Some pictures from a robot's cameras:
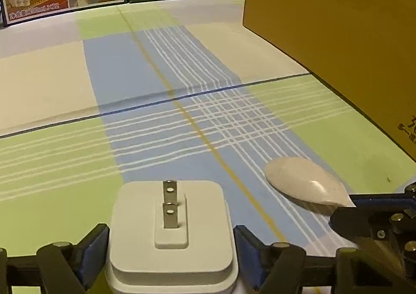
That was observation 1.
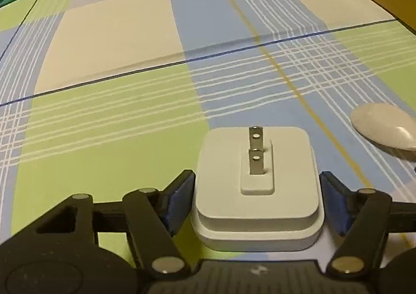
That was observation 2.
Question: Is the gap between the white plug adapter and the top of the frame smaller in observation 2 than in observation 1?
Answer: yes

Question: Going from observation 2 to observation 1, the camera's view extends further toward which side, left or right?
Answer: right

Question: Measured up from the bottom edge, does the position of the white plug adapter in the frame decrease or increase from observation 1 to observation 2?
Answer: increase

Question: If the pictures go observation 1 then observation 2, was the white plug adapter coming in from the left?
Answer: yes

